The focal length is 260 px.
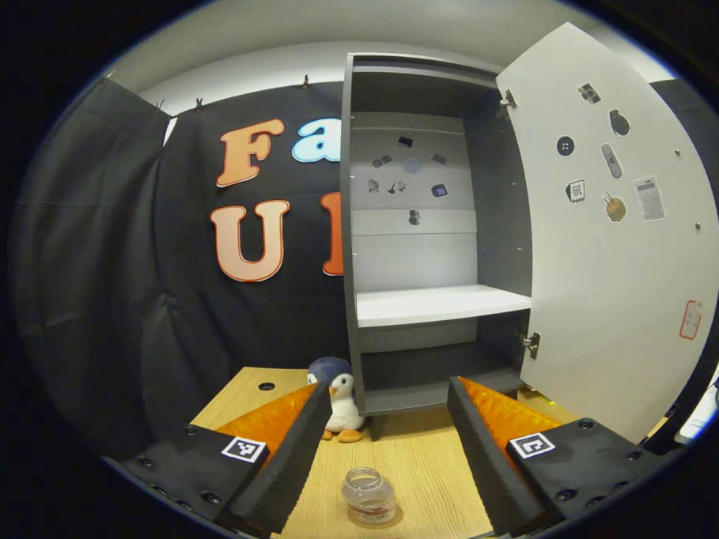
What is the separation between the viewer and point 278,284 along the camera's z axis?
86.8 centimetres

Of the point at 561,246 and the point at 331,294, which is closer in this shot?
the point at 561,246

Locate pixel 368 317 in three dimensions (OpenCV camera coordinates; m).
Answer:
(0.013, 0.088, 0.403)

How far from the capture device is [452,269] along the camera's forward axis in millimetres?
677

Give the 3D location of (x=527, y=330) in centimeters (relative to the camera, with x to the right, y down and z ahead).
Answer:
(34.1, 14.5, 42.2)

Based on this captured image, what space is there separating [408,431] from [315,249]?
686mm

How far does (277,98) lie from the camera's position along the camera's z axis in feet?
2.822

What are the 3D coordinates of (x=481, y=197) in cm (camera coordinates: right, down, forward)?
(33.5, -23.1, 61.8)

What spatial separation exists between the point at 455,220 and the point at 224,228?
81.3 cm

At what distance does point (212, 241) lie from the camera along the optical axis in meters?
0.872

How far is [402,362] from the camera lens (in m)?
0.599

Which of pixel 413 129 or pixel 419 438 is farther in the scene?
pixel 413 129

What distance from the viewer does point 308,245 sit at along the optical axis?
0.854m

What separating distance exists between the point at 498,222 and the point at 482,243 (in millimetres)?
101

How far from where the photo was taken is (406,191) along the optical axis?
0.675 meters

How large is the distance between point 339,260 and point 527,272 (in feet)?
1.919

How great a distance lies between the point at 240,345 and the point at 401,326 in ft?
2.133

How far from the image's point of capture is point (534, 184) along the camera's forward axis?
1.226 feet

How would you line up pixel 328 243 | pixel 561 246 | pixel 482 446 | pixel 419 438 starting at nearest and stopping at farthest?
pixel 482 446 < pixel 561 246 < pixel 419 438 < pixel 328 243

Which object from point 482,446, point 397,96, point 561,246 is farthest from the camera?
point 397,96

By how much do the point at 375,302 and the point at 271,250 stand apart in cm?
50.7

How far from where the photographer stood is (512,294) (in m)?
0.481

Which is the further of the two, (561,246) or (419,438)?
(419,438)
